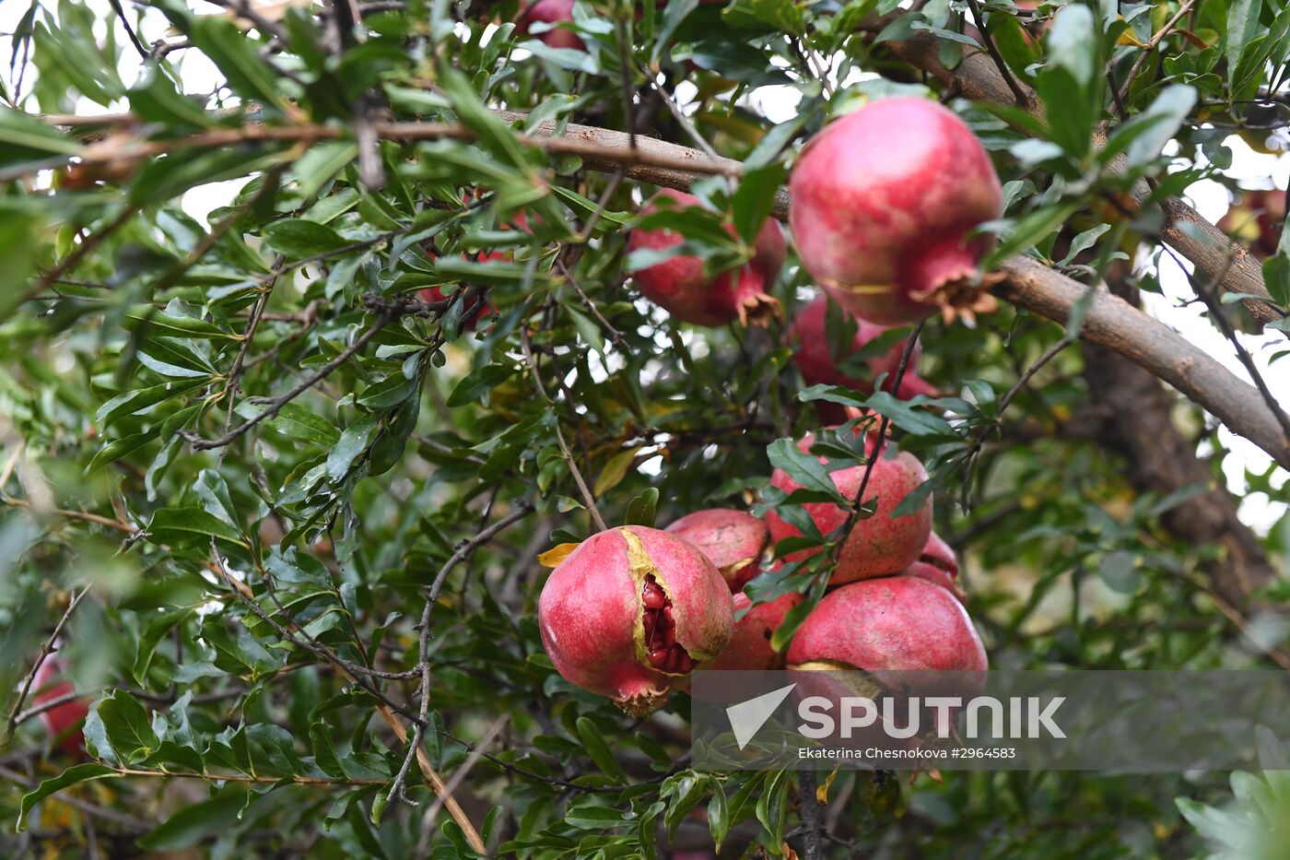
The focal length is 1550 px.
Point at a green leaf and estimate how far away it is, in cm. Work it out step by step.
Location: (170, 324)
Opposite edges: (124, 316), (240, 337)
Span in pixels = √((240 - 124)² + (337 - 316)²) = 118 px
Physical span ≈ 5.4 cm
Depth = focal length × physical span / span in pixels = 1550 × 5.4 / 118 = 70.9 cm
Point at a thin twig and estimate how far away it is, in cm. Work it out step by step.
Location: (877, 444)
Opposite edges: (836, 558), (924, 321)
Span in pixels = √((924 - 836)² + (558 - 321)²) = 253 px
Physical span ≈ 11.2 cm
Depth = focal length × physical span / span in pixels = 1550 × 11.2 / 253 = 68.6 cm
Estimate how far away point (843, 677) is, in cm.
71.0
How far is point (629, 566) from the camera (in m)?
0.673
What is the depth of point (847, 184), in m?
0.546
